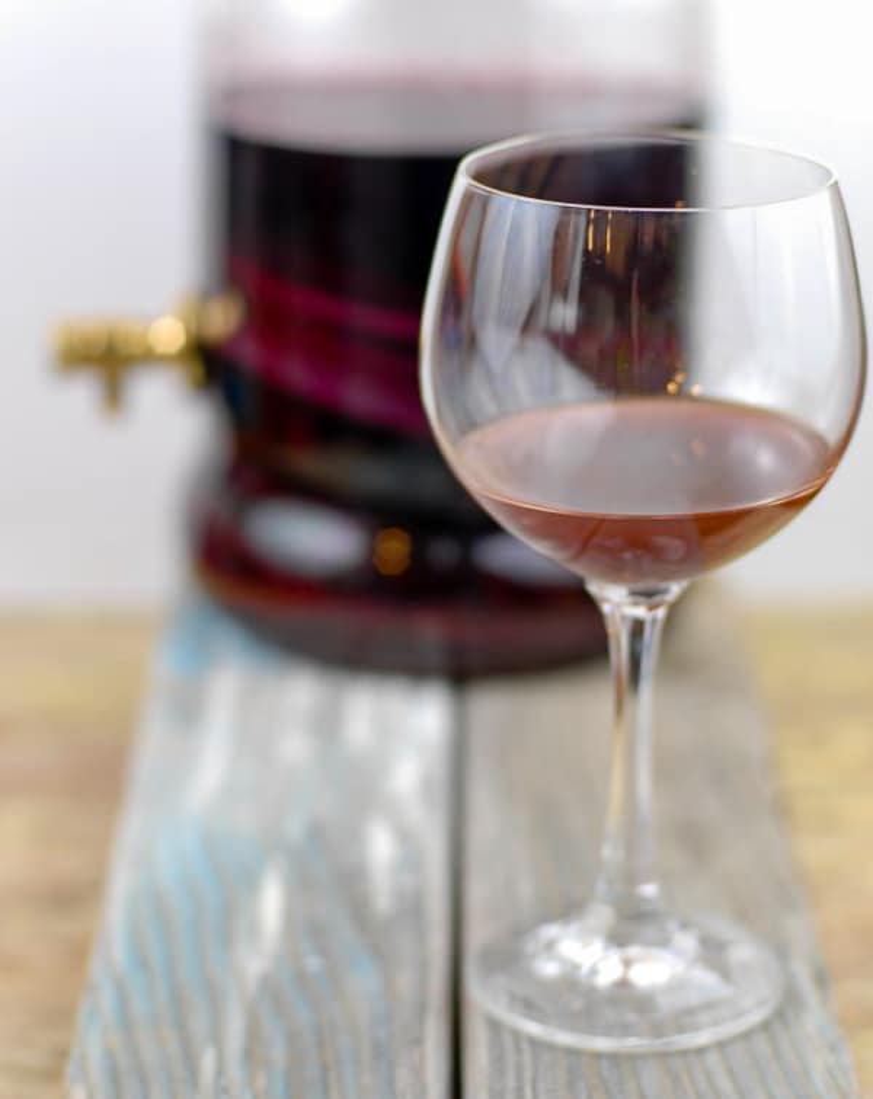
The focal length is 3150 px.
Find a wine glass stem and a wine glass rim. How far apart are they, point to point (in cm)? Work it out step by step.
Wine glass stem: at (632, 762), depth ≈ 71.8 cm
Wine glass rim: at (635, 139), depth ≈ 71.7 cm
Offset in the image plane ≈ 14.2 cm
Depth offset = 71.8 - 71.7 = 0.1 cm
Distance = √(offset in the image plane² + depth offset²) = √(14.2² + 0.1²) = 14.2 cm
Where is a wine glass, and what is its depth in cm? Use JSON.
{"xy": [640, 475], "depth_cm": 68.4}
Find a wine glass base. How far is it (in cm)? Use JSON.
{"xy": [627, 986], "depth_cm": 71.0}
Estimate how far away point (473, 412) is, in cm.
68.5
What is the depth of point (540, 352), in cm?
67.6
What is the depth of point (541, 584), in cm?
86.3
